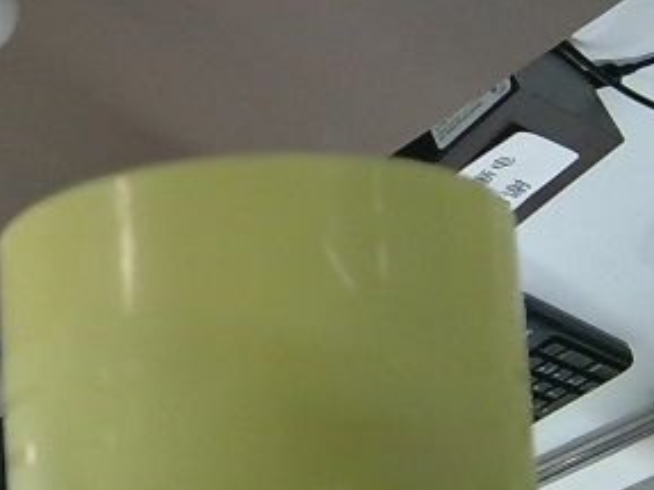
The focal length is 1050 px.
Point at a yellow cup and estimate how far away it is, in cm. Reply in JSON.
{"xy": [263, 352], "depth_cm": 10.1}
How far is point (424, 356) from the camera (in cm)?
10.7
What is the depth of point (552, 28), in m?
0.418
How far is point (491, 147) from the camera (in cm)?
51.8
